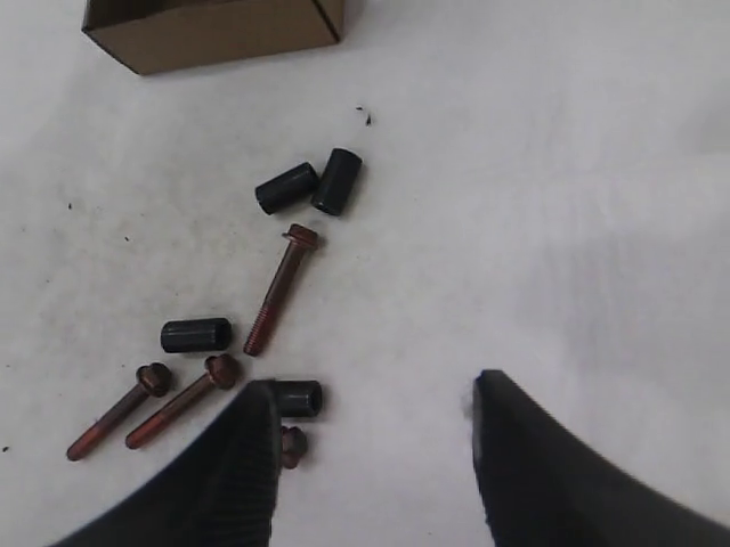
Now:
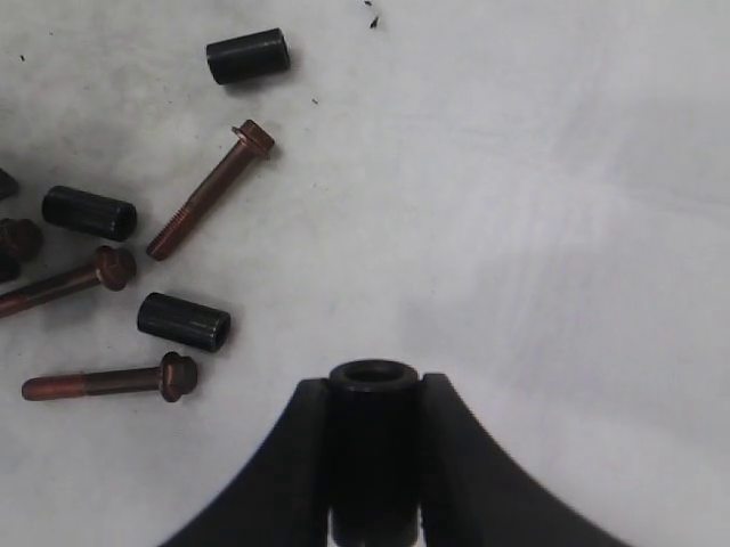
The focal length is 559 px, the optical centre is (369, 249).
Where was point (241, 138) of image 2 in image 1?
[291, 239]
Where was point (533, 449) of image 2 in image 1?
[621, 426]
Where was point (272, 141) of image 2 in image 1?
[315, 234]
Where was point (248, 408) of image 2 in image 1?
[355, 460]
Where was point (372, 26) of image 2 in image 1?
[367, 124]
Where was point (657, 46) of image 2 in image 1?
[598, 51]
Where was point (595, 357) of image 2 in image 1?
[647, 322]
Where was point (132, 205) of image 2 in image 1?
[225, 318]
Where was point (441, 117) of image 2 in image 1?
[441, 170]
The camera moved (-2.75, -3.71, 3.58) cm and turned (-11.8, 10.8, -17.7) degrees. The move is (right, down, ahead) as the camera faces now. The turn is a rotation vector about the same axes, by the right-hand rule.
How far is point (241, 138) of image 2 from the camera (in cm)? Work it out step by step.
In image 1: (291, 239)
Lens distortion: small
Corrected for the turn = (291, 239) rotated by (11.8, -10.8, 17.7) degrees = (203, 78)
Disparity in y = 78 - 138 = -60 px
Pixels from centre = 78 - 249 = -171 px
Depth = (focal length · move down - pixels from centre · move ahead) / disparity = (559 · (-3.71) - (-171) · 3.58) / (-60) = (-2073.89 - (-612.18)) / (-60) = -1461.71 / (-60) = 24.4 cm
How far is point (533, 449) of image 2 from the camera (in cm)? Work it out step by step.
In image 1: (621, 426)
Lens distortion: small
Corrected for the turn = (621, 426) rotated by (11.8, -10.8, 17.7) degrees = (454, 346)
Disparity in y = 346 - 449 = -103 px
Pixels from centre = 346 - 249 = 97 px
Depth = (focal length · move down - pixels from centre · move ahead) / disparity = (559 · (-3.71) - 97 · 3.58) / (-103) = (-2073.89 - 347.26) / (-103) = -2421.15 / (-103) = 23.5 cm
